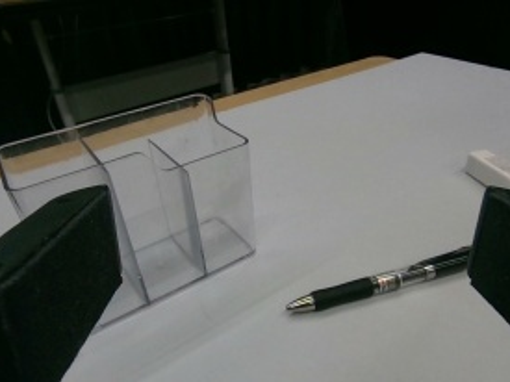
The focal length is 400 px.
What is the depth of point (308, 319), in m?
0.238
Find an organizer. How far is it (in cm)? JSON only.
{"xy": [191, 175], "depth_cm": 22.5}
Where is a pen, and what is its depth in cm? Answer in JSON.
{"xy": [434, 267], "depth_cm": 25.5}
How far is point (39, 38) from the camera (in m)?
1.435
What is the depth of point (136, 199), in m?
0.216
